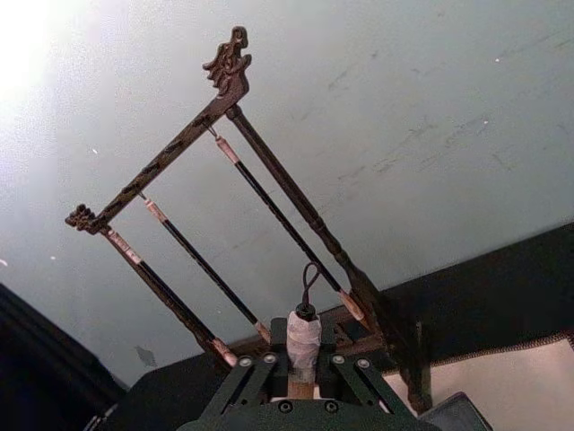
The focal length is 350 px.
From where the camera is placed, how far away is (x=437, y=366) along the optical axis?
0.363 meters

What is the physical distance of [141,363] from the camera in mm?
921

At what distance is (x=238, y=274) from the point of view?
62.9 centimetres

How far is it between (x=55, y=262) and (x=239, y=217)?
51.8cm

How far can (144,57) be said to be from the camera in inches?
18.34

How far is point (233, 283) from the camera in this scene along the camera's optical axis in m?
0.645

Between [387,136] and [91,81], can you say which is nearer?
[387,136]

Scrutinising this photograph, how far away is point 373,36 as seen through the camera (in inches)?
14.62

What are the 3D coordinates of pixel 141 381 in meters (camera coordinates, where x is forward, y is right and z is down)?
(0.905, -0.371, 0.427)

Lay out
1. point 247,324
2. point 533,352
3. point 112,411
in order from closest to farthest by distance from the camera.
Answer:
point 533,352, point 247,324, point 112,411

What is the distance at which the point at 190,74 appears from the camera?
459 millimetres

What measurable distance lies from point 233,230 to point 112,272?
0.343 meters

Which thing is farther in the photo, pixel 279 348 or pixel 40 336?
pixel 40 336

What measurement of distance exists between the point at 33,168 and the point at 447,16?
70.5cm

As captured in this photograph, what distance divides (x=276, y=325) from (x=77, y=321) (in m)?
0.951

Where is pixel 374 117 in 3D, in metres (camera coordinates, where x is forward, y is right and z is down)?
(0.414, 0.105, -0.116)

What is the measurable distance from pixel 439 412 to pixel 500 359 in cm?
9.9

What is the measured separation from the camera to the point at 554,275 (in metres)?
0.361

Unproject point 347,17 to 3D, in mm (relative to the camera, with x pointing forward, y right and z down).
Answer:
(369, 66, -209)

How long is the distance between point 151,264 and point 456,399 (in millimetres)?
580

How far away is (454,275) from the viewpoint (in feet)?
1.507

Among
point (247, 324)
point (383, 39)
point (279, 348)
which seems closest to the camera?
point (279, 348)

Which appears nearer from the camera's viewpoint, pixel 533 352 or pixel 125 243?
pixel 533 352
